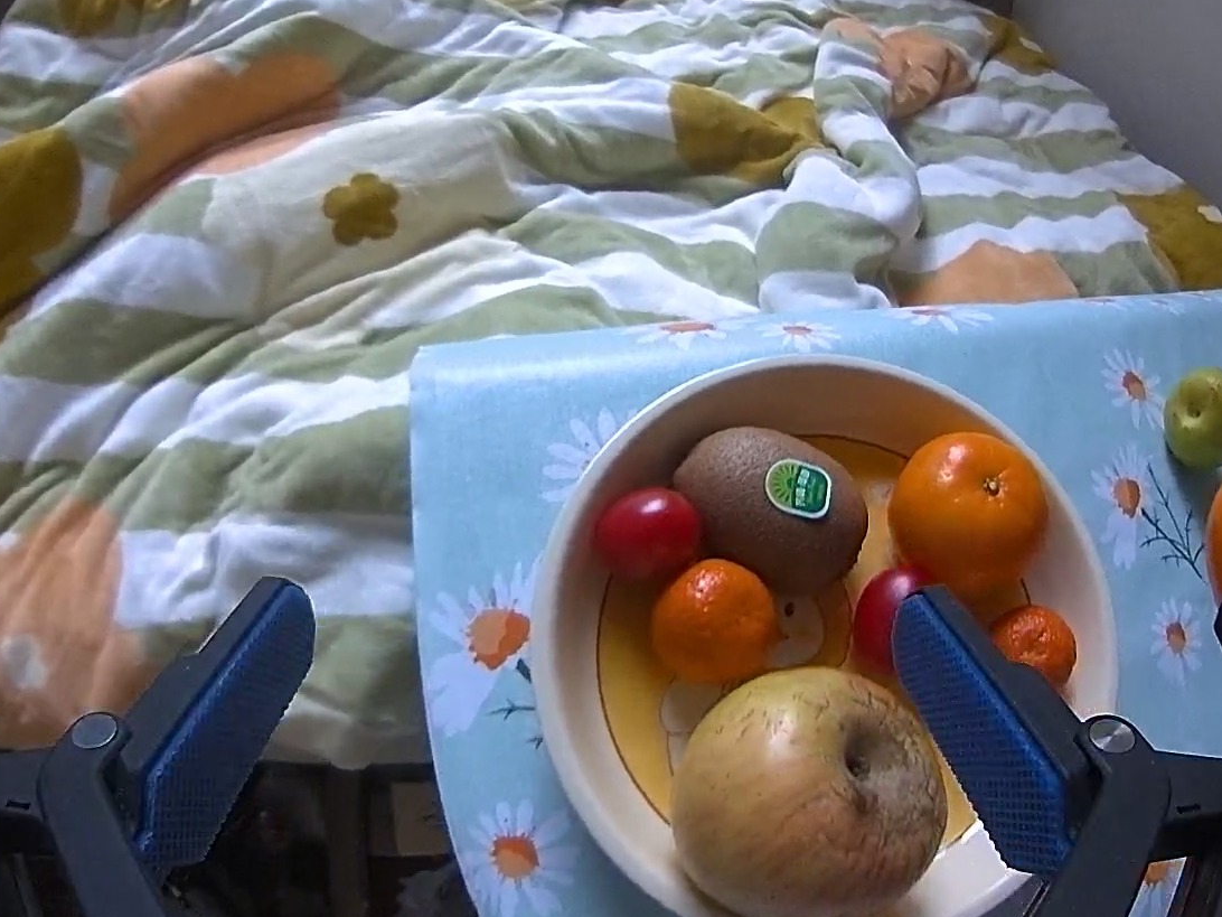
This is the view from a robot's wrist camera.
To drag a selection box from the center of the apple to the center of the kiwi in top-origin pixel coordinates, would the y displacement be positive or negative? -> negative
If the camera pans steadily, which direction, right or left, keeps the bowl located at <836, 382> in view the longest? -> right
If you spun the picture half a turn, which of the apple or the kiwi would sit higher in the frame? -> the apple
